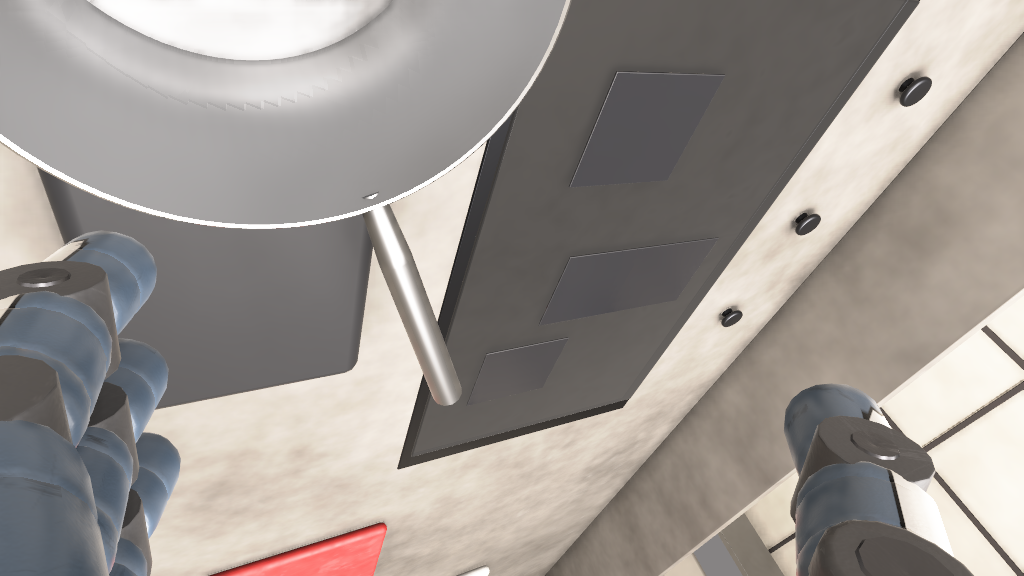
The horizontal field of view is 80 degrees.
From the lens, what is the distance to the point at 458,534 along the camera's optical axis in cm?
129.1

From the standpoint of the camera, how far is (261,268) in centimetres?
44.9

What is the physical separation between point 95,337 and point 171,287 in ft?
1.260

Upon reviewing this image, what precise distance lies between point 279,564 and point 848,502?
1047 millimetres

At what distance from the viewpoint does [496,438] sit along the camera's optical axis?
978 millimetres

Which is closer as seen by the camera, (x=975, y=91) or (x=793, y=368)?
(x=975, y=91)

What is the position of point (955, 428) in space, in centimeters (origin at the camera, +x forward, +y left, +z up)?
(184.9, -133.3, -42.2)

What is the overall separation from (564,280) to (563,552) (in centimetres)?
141.6

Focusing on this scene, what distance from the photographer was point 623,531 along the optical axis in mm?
1564

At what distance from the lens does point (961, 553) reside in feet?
6.199

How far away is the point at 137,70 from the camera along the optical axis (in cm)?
31.7

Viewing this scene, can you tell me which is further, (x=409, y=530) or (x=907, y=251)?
(x=409, y=530)

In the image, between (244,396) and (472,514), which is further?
(472,514)

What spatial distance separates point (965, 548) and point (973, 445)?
33.5cm

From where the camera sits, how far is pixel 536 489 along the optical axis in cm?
127.2

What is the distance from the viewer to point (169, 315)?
0.448m

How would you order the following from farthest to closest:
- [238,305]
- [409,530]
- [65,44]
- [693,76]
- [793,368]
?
[409,530], [793,368], [693,76], [238,305], [65,44]

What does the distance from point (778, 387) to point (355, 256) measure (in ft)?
2.816

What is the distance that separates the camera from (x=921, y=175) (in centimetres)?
81.9

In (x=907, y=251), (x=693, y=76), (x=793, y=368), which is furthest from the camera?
(x=793, y=368)

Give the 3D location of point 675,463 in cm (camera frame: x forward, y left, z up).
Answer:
(134.7, -35.8, -38.4)

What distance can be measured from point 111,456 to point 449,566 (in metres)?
1.499

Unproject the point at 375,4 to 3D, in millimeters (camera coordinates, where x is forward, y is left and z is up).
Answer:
(378, 84, 174)
